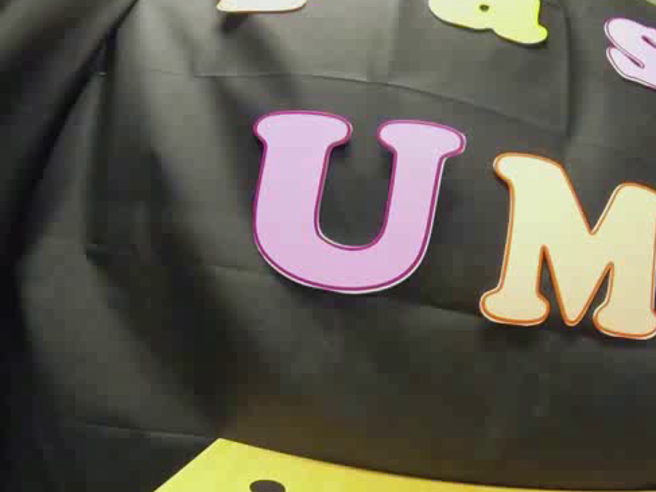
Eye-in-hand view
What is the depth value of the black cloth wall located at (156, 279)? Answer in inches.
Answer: 28.0 inches.
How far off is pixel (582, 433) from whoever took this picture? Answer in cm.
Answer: 58.7 centimetres.
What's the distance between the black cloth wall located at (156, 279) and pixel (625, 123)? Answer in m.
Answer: 0.915 metres.
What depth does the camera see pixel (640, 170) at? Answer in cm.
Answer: 62.1 centimetres.
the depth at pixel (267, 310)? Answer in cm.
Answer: 67.9 centimetres.
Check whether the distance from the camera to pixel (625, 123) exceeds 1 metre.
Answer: No.
